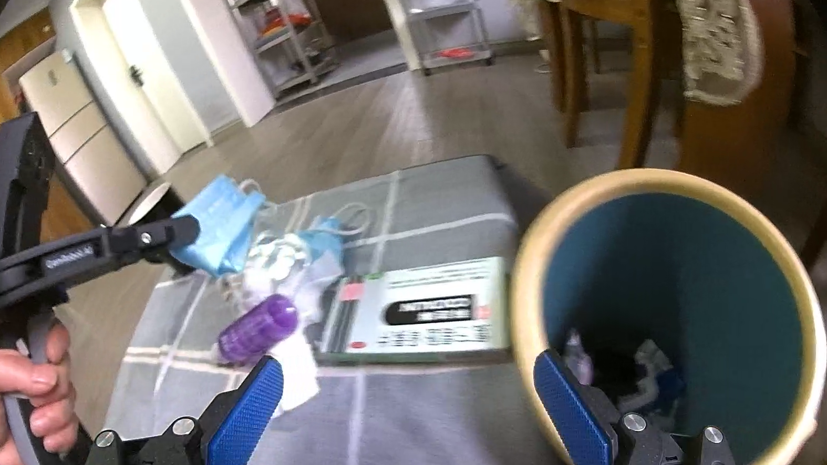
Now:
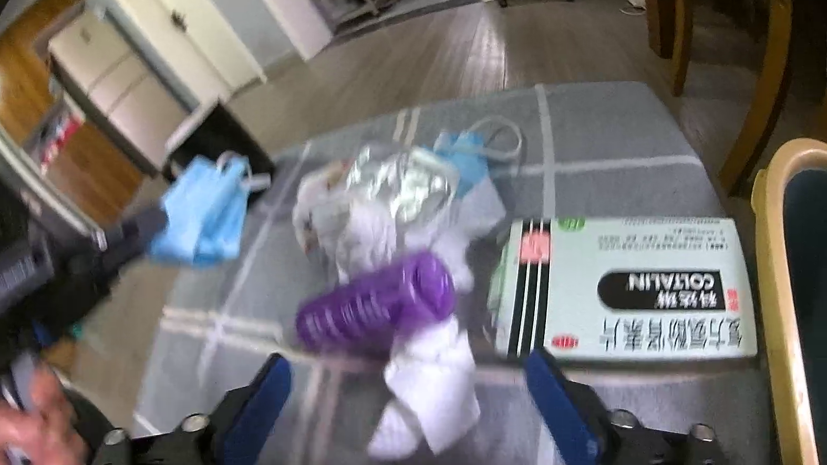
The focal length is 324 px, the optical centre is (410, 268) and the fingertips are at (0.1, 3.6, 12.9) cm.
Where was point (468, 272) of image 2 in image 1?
[319, 310]
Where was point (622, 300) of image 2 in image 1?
[396, 319]
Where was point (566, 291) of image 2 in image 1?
[363, 316]
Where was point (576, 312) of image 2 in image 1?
[367, 328]
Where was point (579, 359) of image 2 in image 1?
[365, 355]
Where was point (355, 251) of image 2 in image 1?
[248, 298]
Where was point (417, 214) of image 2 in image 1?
[286, 275]
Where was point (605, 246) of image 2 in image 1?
[392, 287]
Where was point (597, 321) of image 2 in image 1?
[378, 332]
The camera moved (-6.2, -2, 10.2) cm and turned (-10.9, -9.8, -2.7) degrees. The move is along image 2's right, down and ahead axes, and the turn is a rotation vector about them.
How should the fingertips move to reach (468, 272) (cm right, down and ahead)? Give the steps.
Match in image 1: (319, 310)
Lens distortion: small
With the camera's turn undone = (319, 310) rotated by (10.9, 9.8, 2.7) degrees = (377, 245)
Parallax in x = 377 − 468 = -91 px
Pixels from centre = 377 − 410 = -33 px
Depth = (focal length × move right − pixels from centre × move ahead) ÷ parallax = (324 × (-6.2) − (-33) × 10.2) ÷ (-91) = (-2008.8 − (-336.6)) ÷ (-91) = -1672.2 ÷ (-91) = 18.4 cm
Right of the camera = (x − centre x) × depth ÷ focal length = (468 − 410) × 18.4 ÷ 324 = 3.3 cm
Down from the camera = (y − centre y) × depth ÷ focal length = (272 − 268) × 18.4 ÷ 324 = 0.2 cm
From the fingertips = (right, down, depth) − fingertips = (3.3, 0.2, 18.4) − (0.1, 3.6, 12.9) = (3.2, -3.4, 5.5) cm
Between the fingers? no
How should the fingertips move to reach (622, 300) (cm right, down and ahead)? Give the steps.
Match in image 1: (396, 319)
Lens distortion: too large to triangulate
Estimated depth ≈ 11.5 cm
Right of the camera ≈ 8.9 cm
Down from the camera ≈ 1.4 cm
From the fingertips = (right, down, depth) − fingertips = (8.9, 1.4, 11.5) − (0.1, 3.6, 12.9) = (8.8, -2.2, -1.4) cm
Between the fingers? no
